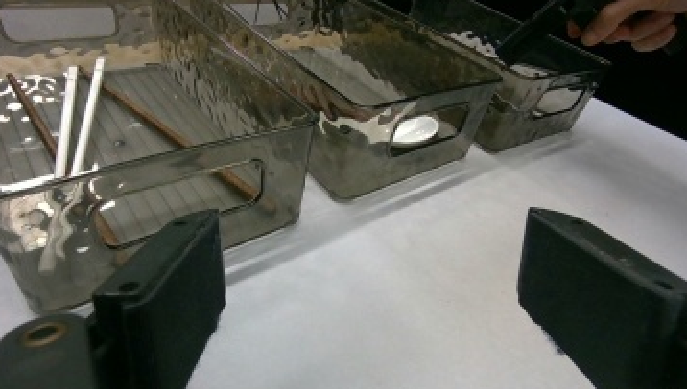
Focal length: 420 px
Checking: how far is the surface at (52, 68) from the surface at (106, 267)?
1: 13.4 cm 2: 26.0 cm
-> 2
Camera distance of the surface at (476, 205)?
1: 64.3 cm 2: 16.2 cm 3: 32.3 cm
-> 3
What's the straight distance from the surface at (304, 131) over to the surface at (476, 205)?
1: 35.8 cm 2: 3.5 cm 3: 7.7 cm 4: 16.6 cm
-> 4
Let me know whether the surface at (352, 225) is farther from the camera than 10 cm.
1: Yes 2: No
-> 1
